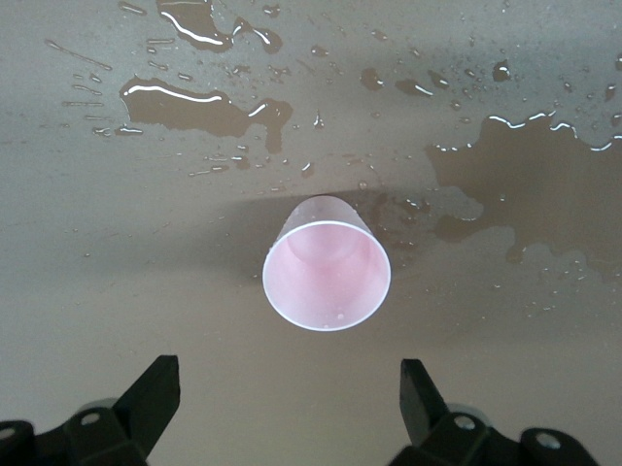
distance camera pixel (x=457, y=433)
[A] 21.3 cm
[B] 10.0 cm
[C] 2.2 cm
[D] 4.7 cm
B
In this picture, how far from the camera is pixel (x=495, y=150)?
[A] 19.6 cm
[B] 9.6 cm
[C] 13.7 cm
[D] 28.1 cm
D
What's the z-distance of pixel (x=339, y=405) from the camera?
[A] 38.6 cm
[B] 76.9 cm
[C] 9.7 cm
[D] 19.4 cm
A
